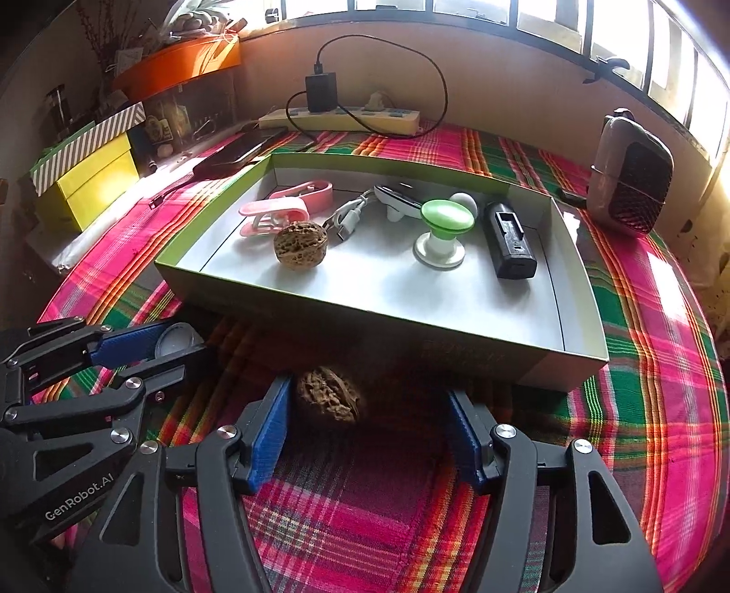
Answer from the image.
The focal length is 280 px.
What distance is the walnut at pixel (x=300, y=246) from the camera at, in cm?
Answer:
approximately 15.1 cm
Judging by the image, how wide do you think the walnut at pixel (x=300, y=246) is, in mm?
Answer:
approximately 31 mm
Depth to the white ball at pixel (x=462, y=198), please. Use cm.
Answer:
approximately 17.9 cm
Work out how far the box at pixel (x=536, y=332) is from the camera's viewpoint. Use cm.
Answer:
approximately 13.9 cm
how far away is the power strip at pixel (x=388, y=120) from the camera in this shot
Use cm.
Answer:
approximately 33.1 cm
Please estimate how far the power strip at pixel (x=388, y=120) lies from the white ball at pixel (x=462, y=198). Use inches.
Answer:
approximately 9.5 in
